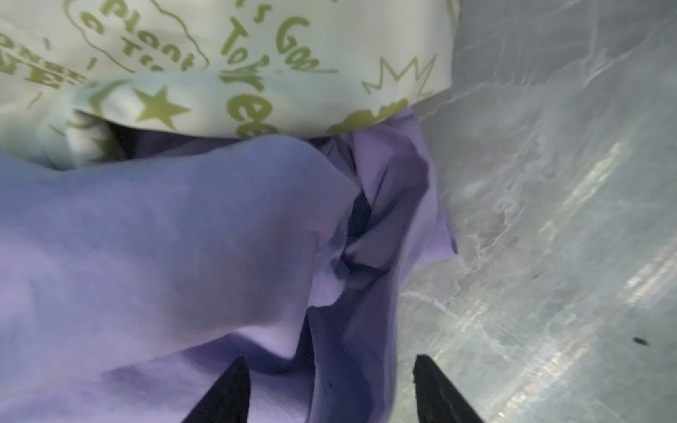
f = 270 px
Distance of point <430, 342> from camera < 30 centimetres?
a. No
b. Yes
b
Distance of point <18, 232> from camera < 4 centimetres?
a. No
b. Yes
a
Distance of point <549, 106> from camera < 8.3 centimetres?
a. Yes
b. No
b
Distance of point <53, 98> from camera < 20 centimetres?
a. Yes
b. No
a
